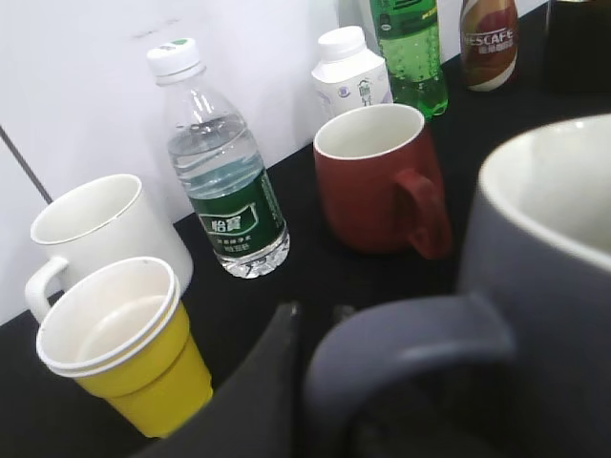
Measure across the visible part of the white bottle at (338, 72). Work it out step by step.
Real size ≈ 6.1 cm
Endpoints: (313, 79), (383, 60)
Size in the image = √((383 − 313)² + (79 − 60)²) = 73 px
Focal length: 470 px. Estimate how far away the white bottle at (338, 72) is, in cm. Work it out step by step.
Depth = focal length × real size / size in the image = 470 × 6.1 / 73 = 39.3 cm
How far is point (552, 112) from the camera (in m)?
0.427
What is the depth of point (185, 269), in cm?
35.8
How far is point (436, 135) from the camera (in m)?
0.452
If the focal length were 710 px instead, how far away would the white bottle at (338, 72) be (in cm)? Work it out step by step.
Depth = focal length × real size / size in the image = 710 × 6.1 / 73 = 59.3 cm
